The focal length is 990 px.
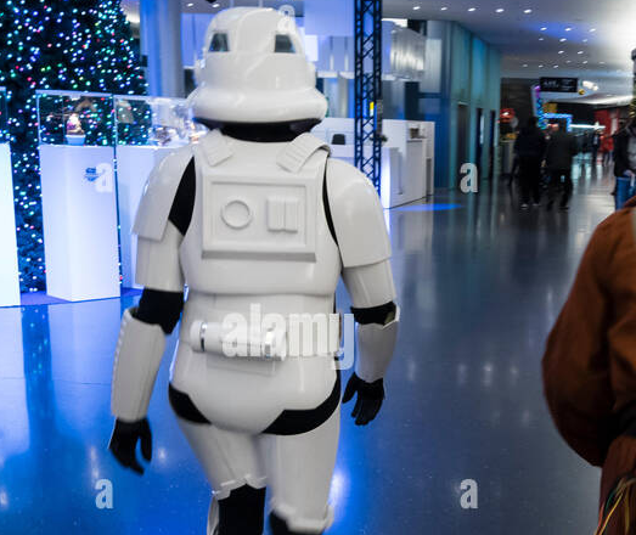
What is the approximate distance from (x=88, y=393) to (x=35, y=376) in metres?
0.60

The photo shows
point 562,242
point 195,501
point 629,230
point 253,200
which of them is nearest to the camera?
point 629,230

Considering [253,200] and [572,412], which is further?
[253,200]

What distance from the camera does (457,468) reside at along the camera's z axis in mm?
4644

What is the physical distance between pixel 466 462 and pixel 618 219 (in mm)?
3157

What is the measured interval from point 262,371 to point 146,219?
468mm

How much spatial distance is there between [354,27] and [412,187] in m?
5.55

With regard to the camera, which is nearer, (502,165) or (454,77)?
(454,77)

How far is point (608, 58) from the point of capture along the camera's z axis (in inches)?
1637

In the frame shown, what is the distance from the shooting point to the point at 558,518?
4.04m

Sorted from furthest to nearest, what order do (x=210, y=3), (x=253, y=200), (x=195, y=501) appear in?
1. (x=210, y=3)
2. (x=195, y=501)
3. (x=253, y=200)

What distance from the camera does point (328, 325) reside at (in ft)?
7.98

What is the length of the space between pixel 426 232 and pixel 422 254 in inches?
126

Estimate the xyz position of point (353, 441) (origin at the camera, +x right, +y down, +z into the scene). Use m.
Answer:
(0.18, 0.91, 5.08)

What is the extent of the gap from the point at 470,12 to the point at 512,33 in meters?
6.00

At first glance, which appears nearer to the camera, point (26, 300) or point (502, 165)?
point (26, 300)

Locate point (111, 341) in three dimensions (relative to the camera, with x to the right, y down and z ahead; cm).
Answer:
(-158, 57, 752)

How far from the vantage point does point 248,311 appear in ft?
7.76

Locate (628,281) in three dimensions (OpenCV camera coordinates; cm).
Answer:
(52, 3, 168)

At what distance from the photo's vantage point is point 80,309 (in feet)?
29.4

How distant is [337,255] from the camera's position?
8.06ft

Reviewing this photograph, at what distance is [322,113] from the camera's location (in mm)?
2476

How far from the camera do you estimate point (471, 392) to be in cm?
607
